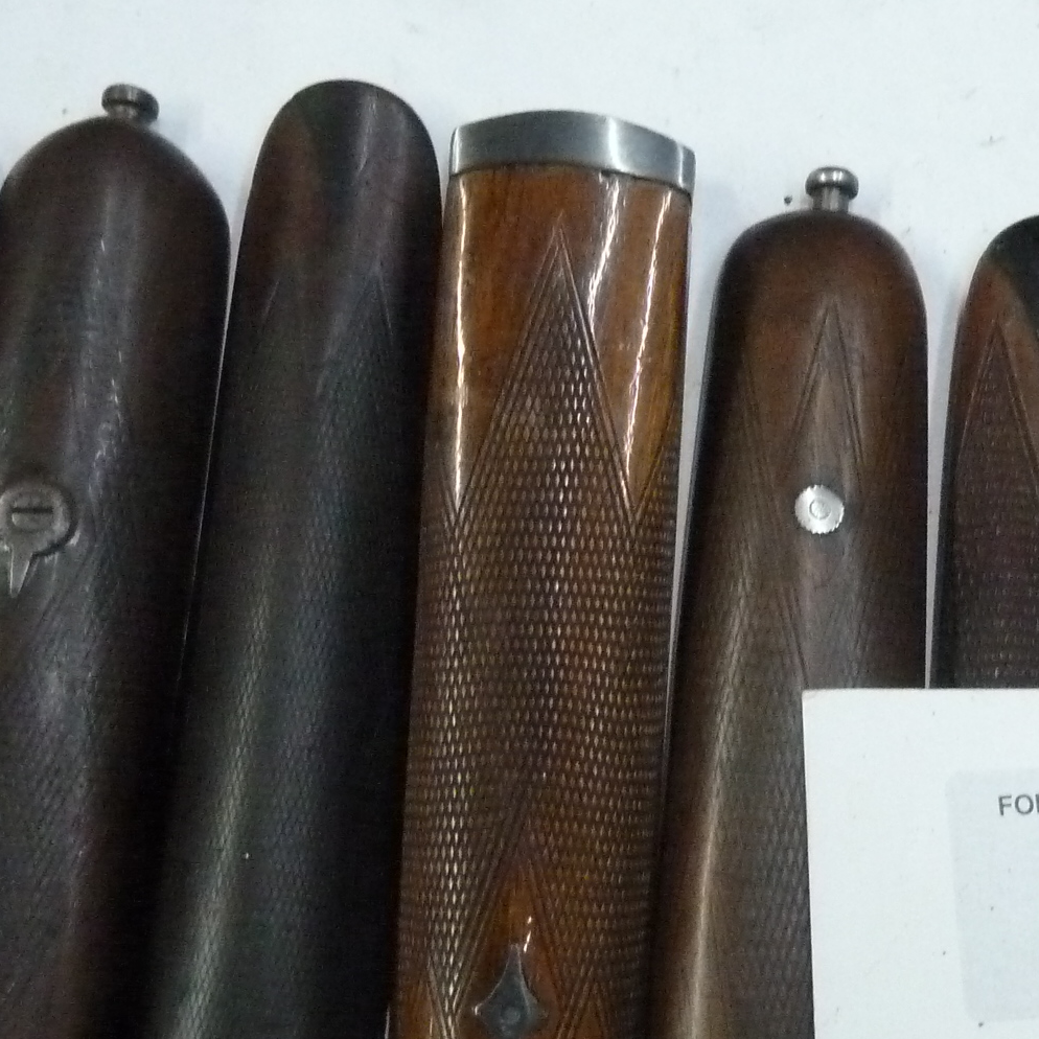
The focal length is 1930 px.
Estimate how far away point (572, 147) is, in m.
0.300
